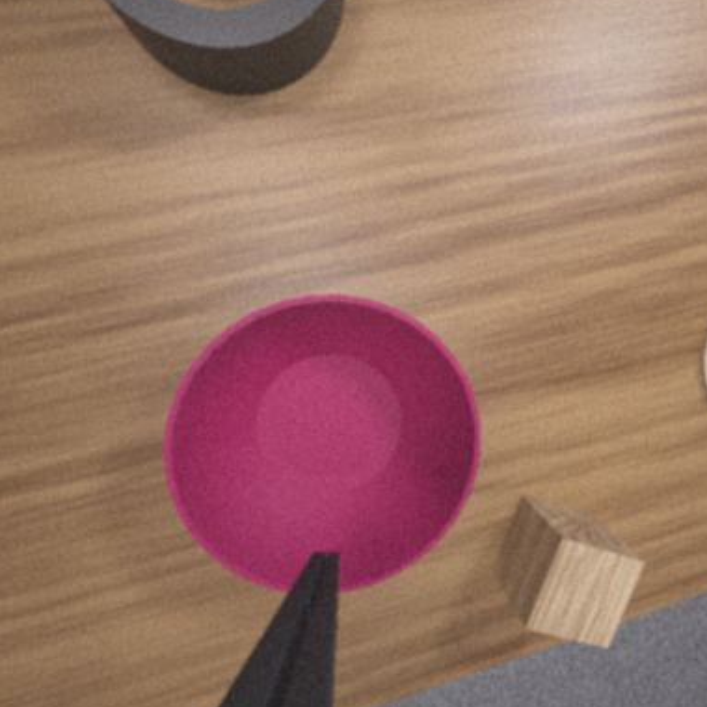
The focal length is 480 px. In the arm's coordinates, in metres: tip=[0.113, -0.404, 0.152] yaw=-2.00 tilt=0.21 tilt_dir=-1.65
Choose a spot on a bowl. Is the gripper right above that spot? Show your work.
Bowl: pixel (322, 441)
Where the gripper would land: (325, 443)
Gap right in the image ≈ -0.001 m
Gap up in the image ≈ 0.000 m
Image right, in the arm's axes = (cos(yaw), sin(yaw)) = (cos(-2.00), sin(-2.00)) = (-0.416, -0.909)
Image up, in the arm's axes = (-sin(yaw), cos(yaw)) = (0.909, -0.416)
Move = gap right · image right + gap up · image up = -0.001 · (-0.416, -0.909) + 0.000 · (0.909, -0.416) = (0.000, 0.001) m
Goal = tip + move = (0.113, -0.404) + (0.000, 0.001) = (0.113, -0.403) m
Length of the move = √(0.000² + 0.001²) = 0.001 m
Lined up (within 0.02 m)? 0.001 < 0.02, so yes
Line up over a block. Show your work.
Block: pixel (566, 572)
Where the gripper would land: (325, 443)
Gap right in the image ≈ 0.114 m
Gap up in the image ≈ -0.054 m
Image right, in the arm's axes = (cos(yaw), sin(yaw)) = (cos(-2.00), sin(-2.00)) = (-0.416, -0.909)
Image up, in the arm's axes = (-sin(yaw), cos(yaw)) = (0.909, -0.416)
Move = gap right · image right + gap up · image up = 0.114 · (-0.416, -0.909) + (-0.054) · (0.909, -0.416) = (-0.097, -0.081) m
Goal = tip + move = (0.113, -0.404) + (-0.097, -0.081) = (0.016, -0.485) m
Length of the move = √((-0.097)² + (-0.081)²) = 0.126 m
Lined up before the move (within 0.02 m)? 0.126 ≥ 0.02, so no
